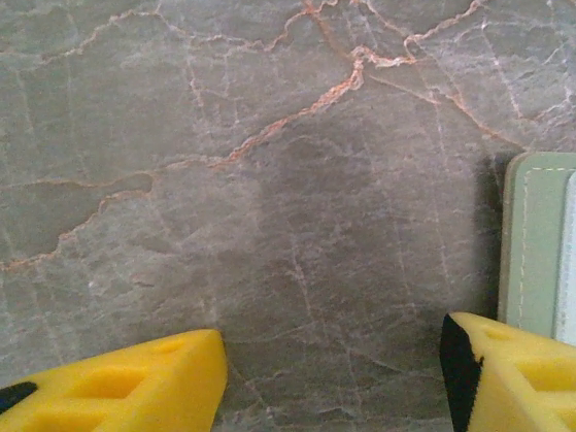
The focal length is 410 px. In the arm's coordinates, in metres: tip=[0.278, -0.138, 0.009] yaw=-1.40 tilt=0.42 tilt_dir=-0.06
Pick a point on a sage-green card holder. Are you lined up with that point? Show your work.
Sage-green card holder: pixel (550, 187)
Where the gripper would land: (329, 333)
Gap right in the picture ~ 0.050 m
Gap up in the picture ~ 0.034 m
Picture right, in the arm's axes = (cos(yaw), sin(yaw)) = (cos(-1.40), sin(-1.40)) = (0.170, -0.985)
Picture up, in the arm's axes = (-sin(yaw), cos(yaw)) = (0.985, 0.170)
Move = gap right * picture right + gap up * picture up = 0.050 * (0.170, -0.985) + 0.034 * (0.985, 0.170) = (0.042, -0.043) m
Goal = tip + move = (0.278, -0.138) + (0.042, -0.043) = (0.320, -0.181) m
Length of the move = sqrt(0.042**2 + (-0.043)**2) = 0.060 m
Lined up (within 0.02 m)? 0.060 >= 0.02, so no
